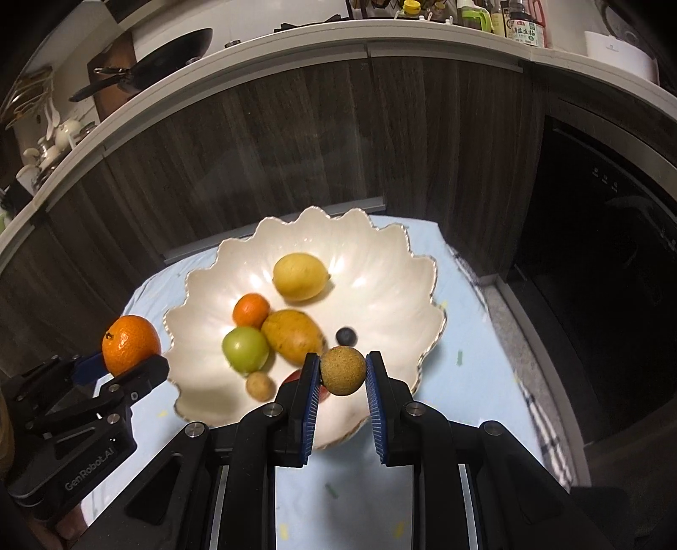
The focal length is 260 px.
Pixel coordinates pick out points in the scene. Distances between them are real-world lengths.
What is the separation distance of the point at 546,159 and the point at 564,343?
46.7cm

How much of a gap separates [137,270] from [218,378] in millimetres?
597

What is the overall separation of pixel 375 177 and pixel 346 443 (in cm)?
49.4

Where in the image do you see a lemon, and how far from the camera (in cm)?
(300, 276), 27.4 cm

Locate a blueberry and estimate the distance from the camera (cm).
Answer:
(346,336), 25.5 cm

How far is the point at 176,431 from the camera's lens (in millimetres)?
218

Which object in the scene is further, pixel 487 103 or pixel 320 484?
pixel 487 103

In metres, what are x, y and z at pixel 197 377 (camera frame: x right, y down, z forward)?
(-0.148, 0.088, 0.227)

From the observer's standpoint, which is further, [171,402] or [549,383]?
[549,383]

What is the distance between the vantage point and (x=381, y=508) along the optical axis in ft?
0.508

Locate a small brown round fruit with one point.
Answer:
(342, 370)

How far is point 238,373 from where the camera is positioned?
0.835 feet

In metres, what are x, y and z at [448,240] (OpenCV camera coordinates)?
(0.292, -0.141, 0.667)

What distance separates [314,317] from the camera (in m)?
0.293

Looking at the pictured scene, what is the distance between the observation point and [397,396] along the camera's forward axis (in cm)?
8.6

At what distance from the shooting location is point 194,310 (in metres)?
0.276

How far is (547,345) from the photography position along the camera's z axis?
0.570 m

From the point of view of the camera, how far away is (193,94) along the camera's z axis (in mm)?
319

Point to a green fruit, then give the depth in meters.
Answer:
[245, 349], 0.230 meters

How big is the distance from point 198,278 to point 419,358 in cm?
26.7

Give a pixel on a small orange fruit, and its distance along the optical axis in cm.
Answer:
[251, 311], 26.5 cm

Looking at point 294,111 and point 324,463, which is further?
point 294,111

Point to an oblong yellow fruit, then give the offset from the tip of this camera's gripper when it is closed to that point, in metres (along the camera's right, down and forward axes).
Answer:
(293, 336), offset (-0.047, 0.005, 0.108)
